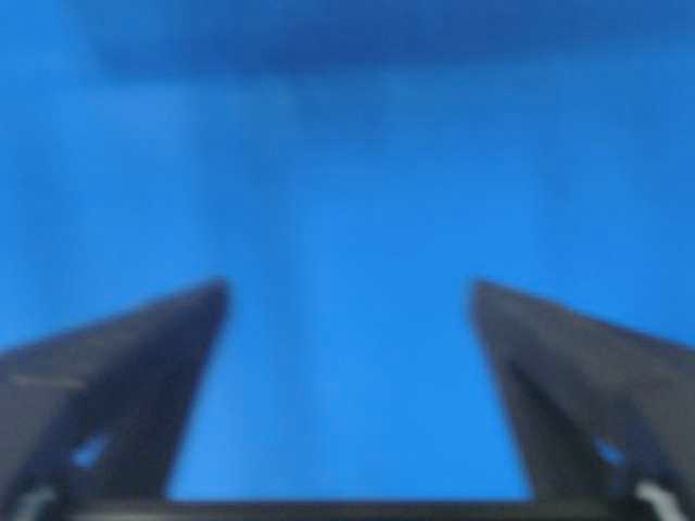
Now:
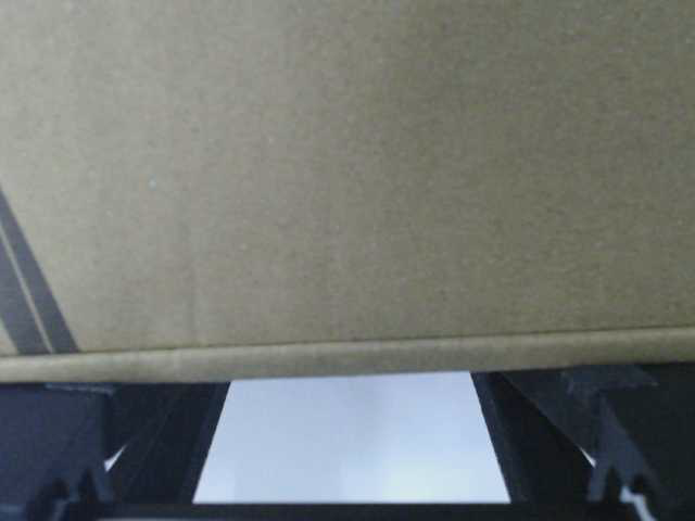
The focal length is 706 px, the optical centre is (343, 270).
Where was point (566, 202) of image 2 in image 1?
out of view
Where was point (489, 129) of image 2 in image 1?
out of view
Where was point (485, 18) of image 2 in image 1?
out of view
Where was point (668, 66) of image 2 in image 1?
out of view
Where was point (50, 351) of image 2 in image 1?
out of view
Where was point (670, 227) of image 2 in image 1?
out of view
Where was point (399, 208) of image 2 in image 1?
out of view
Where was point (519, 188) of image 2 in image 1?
out of view
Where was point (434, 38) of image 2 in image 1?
out of view
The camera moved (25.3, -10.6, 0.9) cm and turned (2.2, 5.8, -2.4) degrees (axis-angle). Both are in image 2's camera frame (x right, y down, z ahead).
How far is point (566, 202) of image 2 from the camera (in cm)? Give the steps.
In image 1: out of view, so can't triangulate
Estimated depth ≈ 8.6 cm
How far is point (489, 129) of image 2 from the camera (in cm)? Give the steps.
In image 1: out of view, so can't triangulate
Estimated depth ≈ 8.1 cm
